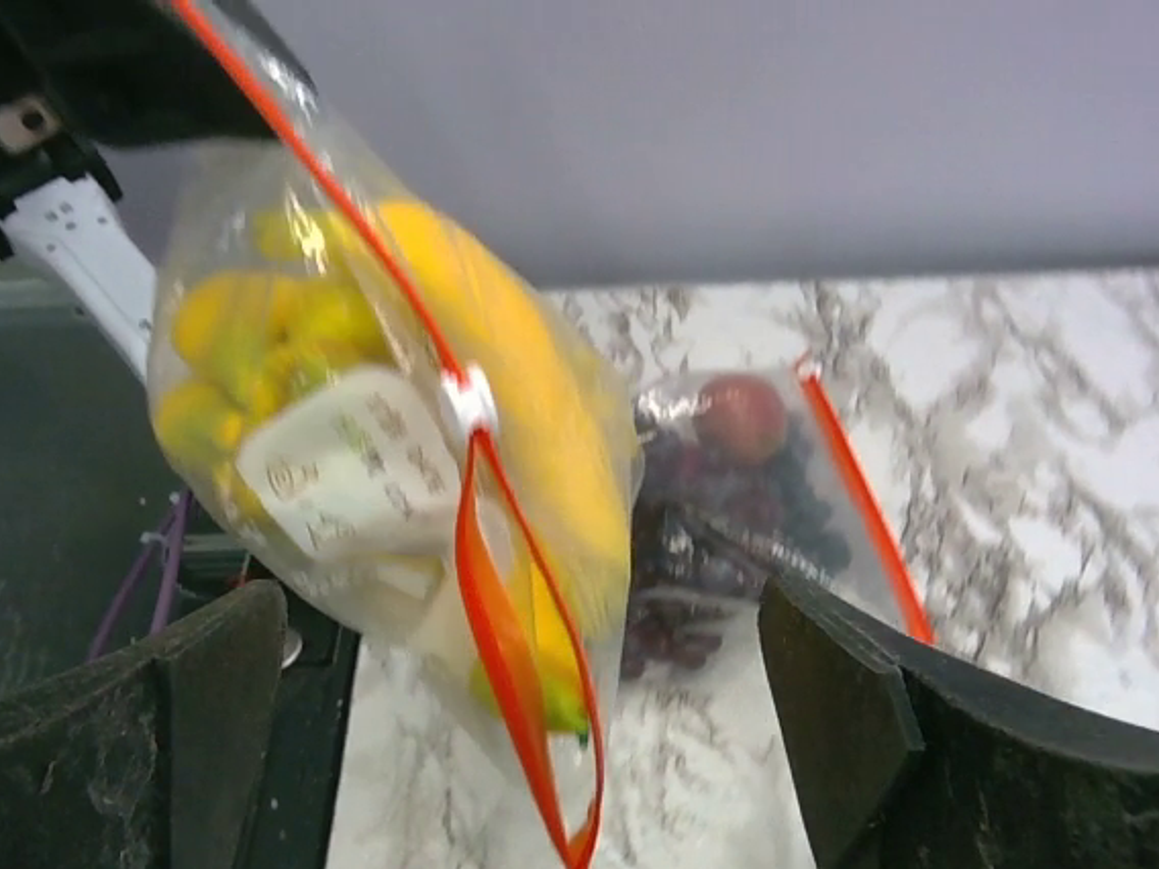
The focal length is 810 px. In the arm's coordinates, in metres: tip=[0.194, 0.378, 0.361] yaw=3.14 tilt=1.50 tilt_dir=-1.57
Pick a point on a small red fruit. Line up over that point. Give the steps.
Small red fruit: pixel (743, 413)
Where the gripper would land: (536, 680)
Gap right in the image ≈ 0.114 m
Gap up in the image ≈ 0.251 m
Image right, in the arm's axes = (cos(yaw), sin(yaw)) = (cos(3.14), sin(3.14)) = (-1.000, 0.002)
Image up, in the arm's axes = (-sin(yaw), cos(yaw)) = (-0.002, -1.000)
Move = gap right * image right + gap up * image up = 0.114 * (-1.000, 0.002) + 0.251 * (-0.002, -1.000) = (-0.115, -0.251) m
Goal = tip + move = (0.194, 0.378) + (-0.115, -0.251) = (0.079, 0.127) m
Distance to move = sqrt((-0.115)^2 + (-0.251)^2) = 0.276 m
Lined up to begin with (within 0.02 m)? 0.276 >= 0.02, so no
